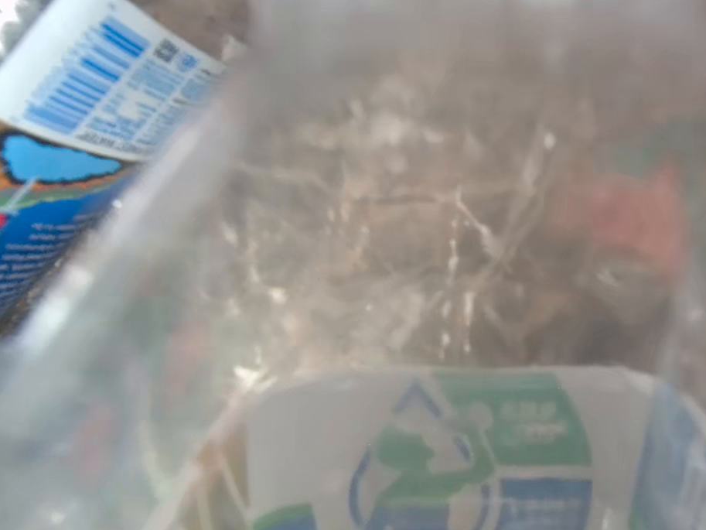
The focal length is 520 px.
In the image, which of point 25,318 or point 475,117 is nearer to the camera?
point 475,117

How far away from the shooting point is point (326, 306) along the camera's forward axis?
0.143 meters

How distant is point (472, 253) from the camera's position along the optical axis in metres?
0.134

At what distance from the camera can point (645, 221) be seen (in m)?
0.121

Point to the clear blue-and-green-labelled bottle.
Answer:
[475, 519]

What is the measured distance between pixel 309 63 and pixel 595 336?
9.8 cm

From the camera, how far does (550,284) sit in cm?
12.8

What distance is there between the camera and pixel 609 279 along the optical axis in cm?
12.3

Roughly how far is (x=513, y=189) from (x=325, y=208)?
49 millimetres

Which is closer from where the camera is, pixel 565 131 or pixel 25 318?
pixel 565 131

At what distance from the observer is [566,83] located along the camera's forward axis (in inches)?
5.01

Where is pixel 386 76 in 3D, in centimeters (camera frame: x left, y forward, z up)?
(-1.0, 14.1, 4.3)

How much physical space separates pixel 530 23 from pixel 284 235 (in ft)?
0.260

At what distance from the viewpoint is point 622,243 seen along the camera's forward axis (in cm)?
12.3

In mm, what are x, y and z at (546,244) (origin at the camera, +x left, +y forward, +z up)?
(-49, 128, 5)

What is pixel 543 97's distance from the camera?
129 millimetres

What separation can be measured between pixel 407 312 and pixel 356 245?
0.071 feet
